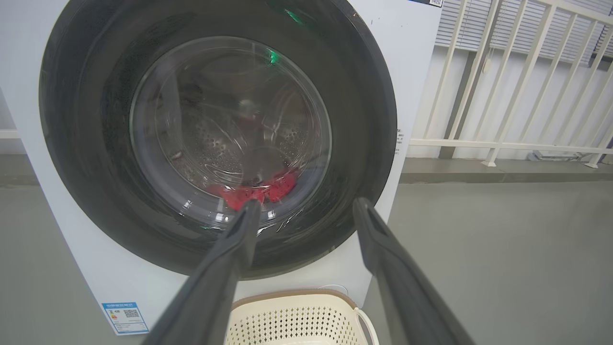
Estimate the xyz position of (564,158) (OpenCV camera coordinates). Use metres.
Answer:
(1.820, -0.081, 1.563)

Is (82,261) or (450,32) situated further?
(450,32)

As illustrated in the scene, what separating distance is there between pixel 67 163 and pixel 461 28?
5.501 feet

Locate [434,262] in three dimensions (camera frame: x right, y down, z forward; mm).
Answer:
(443, 325, 806)

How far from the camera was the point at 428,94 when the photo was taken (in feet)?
4.519

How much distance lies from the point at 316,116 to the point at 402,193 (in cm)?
98.1

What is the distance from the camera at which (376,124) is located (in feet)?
1.143

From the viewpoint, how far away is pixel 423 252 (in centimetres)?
84.6

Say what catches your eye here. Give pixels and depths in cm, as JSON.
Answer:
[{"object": "white railing", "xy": [518, 94], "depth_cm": 130.2}]

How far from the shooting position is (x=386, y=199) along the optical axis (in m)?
0.462

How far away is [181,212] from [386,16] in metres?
0.448

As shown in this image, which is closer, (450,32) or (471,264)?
(471,264)

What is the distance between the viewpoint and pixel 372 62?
0.308 m

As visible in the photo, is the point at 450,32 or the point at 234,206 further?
the point at 450,32

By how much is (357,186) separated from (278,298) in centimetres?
31.3

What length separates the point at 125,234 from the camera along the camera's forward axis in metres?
0.360

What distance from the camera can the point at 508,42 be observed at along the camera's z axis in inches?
47.72

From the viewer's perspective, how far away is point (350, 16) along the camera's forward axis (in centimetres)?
28.3
